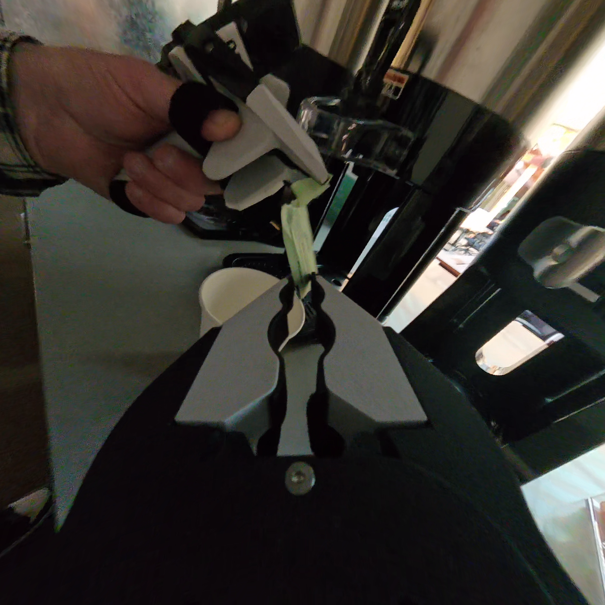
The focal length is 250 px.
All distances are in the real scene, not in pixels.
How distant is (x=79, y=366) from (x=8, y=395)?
131.0cm

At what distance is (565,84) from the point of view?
0.803 ft

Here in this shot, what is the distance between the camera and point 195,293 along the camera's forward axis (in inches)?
13.57

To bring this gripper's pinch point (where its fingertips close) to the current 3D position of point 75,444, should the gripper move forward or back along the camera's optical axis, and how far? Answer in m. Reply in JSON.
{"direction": "forward", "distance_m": 0.030}

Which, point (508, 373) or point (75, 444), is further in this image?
point (508, 373)

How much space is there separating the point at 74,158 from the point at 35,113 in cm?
2.7

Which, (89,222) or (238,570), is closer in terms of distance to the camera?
(238,570)

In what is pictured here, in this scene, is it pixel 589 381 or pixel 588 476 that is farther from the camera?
pixel 588 476

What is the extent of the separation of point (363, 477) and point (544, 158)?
3260 mm

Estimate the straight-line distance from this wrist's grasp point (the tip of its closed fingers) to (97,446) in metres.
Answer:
0.196

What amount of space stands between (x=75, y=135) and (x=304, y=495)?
0.785 feet

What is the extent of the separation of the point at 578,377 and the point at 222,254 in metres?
0.501

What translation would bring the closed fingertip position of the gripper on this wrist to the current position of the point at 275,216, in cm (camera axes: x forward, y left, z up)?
(37.5, 5.6, 16.3)

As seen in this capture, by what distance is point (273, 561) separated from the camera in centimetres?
4.0

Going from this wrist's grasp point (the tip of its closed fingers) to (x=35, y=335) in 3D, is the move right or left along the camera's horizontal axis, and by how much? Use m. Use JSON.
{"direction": "left", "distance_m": 1.288}

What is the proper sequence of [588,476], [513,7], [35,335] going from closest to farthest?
1. [513,7]
2. [588,476]
3. [35,335]

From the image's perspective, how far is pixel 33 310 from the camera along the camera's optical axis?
51.40 inches

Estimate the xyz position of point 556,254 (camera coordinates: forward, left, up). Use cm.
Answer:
(19.1, -19.0, 3.6)

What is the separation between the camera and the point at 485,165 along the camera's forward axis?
10.83 inches

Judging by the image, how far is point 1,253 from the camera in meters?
1.476

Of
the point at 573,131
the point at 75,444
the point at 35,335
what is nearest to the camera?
the point at 75,444

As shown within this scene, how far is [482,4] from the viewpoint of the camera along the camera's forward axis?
212 mm

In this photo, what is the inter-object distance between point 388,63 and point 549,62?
0.153m

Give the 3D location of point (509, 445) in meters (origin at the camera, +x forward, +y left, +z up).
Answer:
(0.299, -0.243, -0.168)

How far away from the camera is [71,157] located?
0.172m

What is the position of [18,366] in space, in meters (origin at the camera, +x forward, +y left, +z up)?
(1.106, 1.237, -0.279)

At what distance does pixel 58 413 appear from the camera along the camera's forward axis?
0.192 m
